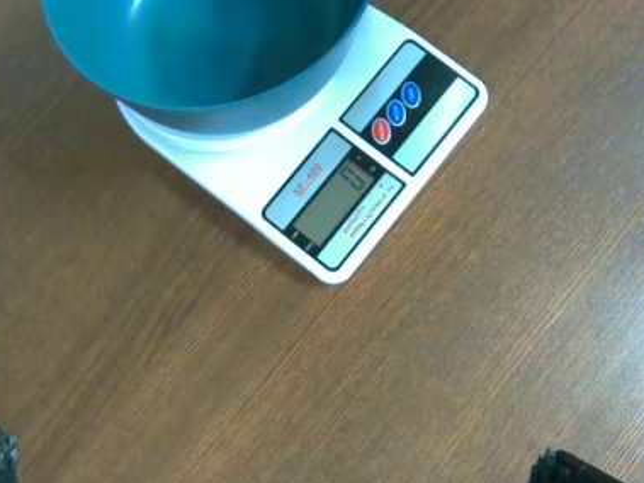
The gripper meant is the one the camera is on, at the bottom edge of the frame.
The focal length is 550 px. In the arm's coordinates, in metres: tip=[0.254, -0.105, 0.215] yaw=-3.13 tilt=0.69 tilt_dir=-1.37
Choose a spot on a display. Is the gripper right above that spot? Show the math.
Display: at (350, 182)
Where the gripper would land: (336, 427)
Error right in the picture ~ 0.011 m
Error up in the picture ~ 0.139 m
Picture right, in the arm's axes = (cos(yaw), sin(yaw)) = (cos(-3.13), sin(-3.13)) = (-1.000, -0.012)
Picture up, in the arm's axes = (-sin(yaw), cos(yaw)) = (0.012, -1.000)
Move = error right * picture right + error up * picture up = 0.011 * (-1.000, -0.012) + 0.139 * (0.012, -1.000) = (-0.009, -0.139) m
Target = tip + move = (0.254, -0.105) + (-0.009, -0.139) = (0.245, -0.244) m
Distance to move = sqrt((-0.009)**2 + (-0.139)**2) = 0.139 m
Lined up (within 0.02 m)? 0.139 >= 0.02, so no
